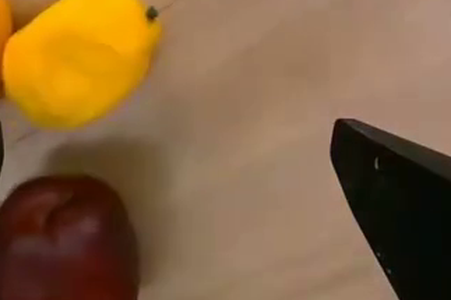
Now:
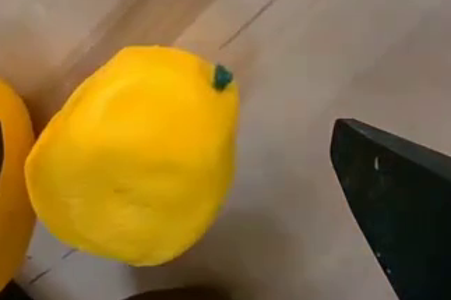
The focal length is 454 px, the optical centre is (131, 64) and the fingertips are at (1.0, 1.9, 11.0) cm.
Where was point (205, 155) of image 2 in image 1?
[131, 48]
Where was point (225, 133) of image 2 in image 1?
[146, 44]
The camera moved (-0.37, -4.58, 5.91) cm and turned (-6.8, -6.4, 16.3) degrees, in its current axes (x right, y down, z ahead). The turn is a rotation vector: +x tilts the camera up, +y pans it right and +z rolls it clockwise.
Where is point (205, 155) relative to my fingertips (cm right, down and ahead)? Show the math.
In image 1: (131, 48)
Lens distortion: small
With the camera's turn undone = (131, 48) rotated by (6.8, 6.4, -16.3) degrees = (169, -13)
Parallax in y = -13 - 155 = -168 px
Pixels from centre = -13 - 64 = -77 px
Depth = (focal length × move down - pixels from centre × move ahead) / parallax = (454 × (-4.58) - (-77) × 5.91) / (-168) = (-2079.32 - (-455.07)) / (-168) = -1624.25 / (-168) = 9.7 cm
Right of the camera = (x - centre x) × depth / focal length = (205 - 131) × 9.7 / 454 = 1.6 cm
Down from the camera = (y - centre y) × depth / focal length = (155 - 64) × 9.7 / 454 = 1.9 cm
From the fingertips = (right, down, depth) - fingertips = (1.6, 1.9, 9.7) - (1.0, 1.9, 11.0) = (0.6, 0.0, -1.3) cm
Between the fingers? yes
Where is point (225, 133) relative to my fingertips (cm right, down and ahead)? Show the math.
In image 1: (146, 44)
Lens distortion: small
With the camera's turn undone = (146, 44) rotated by (6.8, 6.4, -16.3) degrees = (183, -21)
Parallax in y = -21 - 133 = -154 px
Pixels from centre = -21 - 64 = -85 px
Depth = (focal length × move down - pixels from centre × move ahead) / parallax = (454 × (-4.58) - (-85) × 5.91) / (-154) = (-2079.32 - (-502.35)) / (-154) = -1576.97 / (-154) = 10.2 cm
Right of the camera = (x - centre x) × depth / focal length = (225 - 131) × 10.2 / 454 = 2.1 cm
Down from the camera = (y - centre y) × depth / focal length = (133 - 64) × 10.2 / 454 = 1.6 cm
From the fingertips = (right, down, depth) - fingertips = (2.1, 1.6, 10.2) - (1.0, 1.9, 11.0) = (1.1, -0.3, -0.8) cm
Between the fingers? yes
